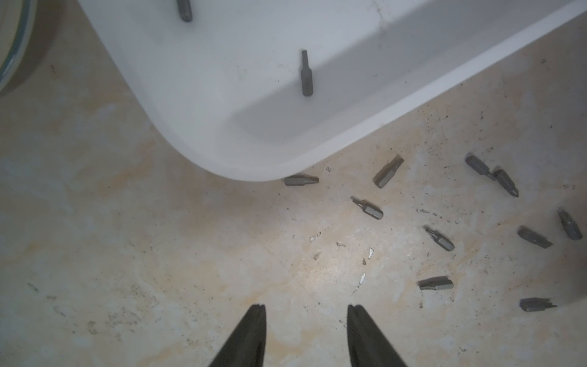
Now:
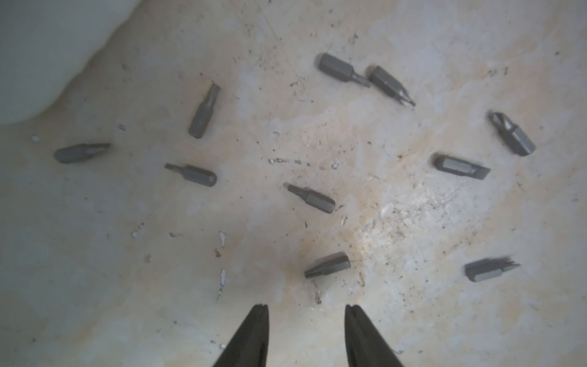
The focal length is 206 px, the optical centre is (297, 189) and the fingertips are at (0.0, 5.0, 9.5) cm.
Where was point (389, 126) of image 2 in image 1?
[496, 204]
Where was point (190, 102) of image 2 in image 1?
[378, 164]
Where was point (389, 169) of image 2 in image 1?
[490, 230]
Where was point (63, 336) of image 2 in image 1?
[234, 298]
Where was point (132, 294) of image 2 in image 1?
[295, 278]
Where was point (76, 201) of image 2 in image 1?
[280, 209]
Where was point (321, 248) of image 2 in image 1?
[433, 272]
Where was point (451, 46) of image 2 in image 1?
[545, 166]
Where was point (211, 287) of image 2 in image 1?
[352, 283]
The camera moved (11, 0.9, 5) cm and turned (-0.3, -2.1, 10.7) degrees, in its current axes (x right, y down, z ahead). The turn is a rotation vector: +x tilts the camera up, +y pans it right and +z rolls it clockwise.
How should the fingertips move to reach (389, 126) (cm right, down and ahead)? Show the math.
Same point in image 1: (496, 204)
Lens distortion: small
Corrected for the turn = (496, 204) rotated by (0.3, 2.1, -10.7) degrees = (510, 164)
Disparity in x = 510 − 389 = 121 px
Pixels from centre = 510 − 297 = 213 px
Depth = (focal length × move right − pixels from centre × move ahead) / disparity = (206 × 11 − 213 × 5) / 121 = (2266 − 1065) / 121 = 1201 / 121 = 9.9 cm
Right of the camera ≈ 4.4 cm
Down from the camera ≈ -2.9 cm
Offset = (right, down, depth) − fingertips = (4.4, -2.9, 9.9) − (0.0, 5.0, 9.5) = (4.4, -7.9, 0.4) cm
Between the fingers? no
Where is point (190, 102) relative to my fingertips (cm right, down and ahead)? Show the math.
Same point in image 1: (378, 164)
Lens distortion: small
Corrected for the turn = (378, 164) rotated by (0.3, 2.1, -10.7) degrees = (381, 147)
Disparity in x = 381 − 190 = 191 px
Pixels from centre = 381 − 297 = 84 px
Depth = (focal length × move right − pixels from centre × move ahead) / disparity = (206 × 11 − 84 × 5) / 191 = (2266 − 420) / 191 = 1846 / 191 = 9.7 cm
Right of the camera ≈ -5.1 cm
Down from the camera ≈ -3.8 cm
Offset = (right, down, depth) − fingertips = (-5.1, -3.8, 9.7) − (0.0, 5.0, 9.5) = (-5.1, -8.8, 0.2) cm
Between the fingers? no
